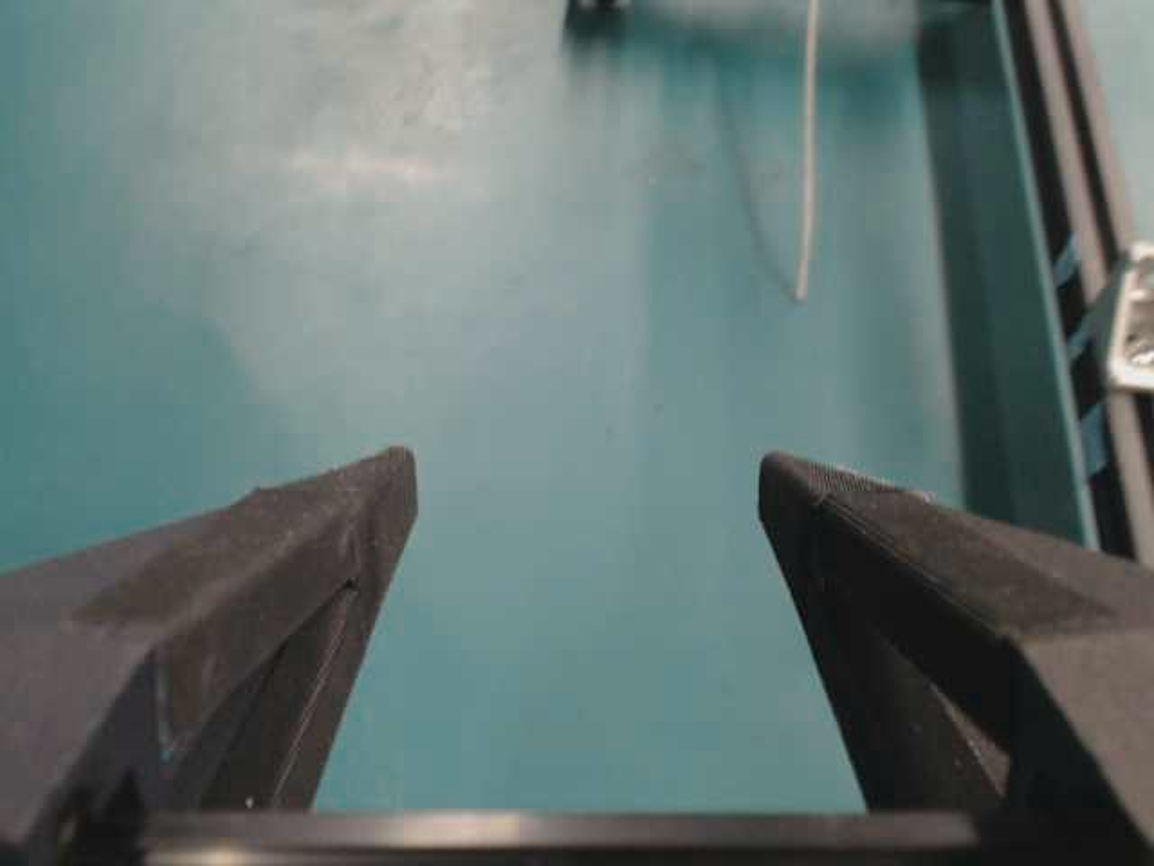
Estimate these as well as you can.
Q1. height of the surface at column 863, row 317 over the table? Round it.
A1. 0 inches

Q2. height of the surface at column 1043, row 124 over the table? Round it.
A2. 1 inch

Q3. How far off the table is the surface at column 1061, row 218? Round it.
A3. 1 inch

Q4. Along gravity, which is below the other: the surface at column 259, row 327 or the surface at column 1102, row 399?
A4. the surface at column 259, row 327

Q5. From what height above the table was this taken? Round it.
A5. 11 inches

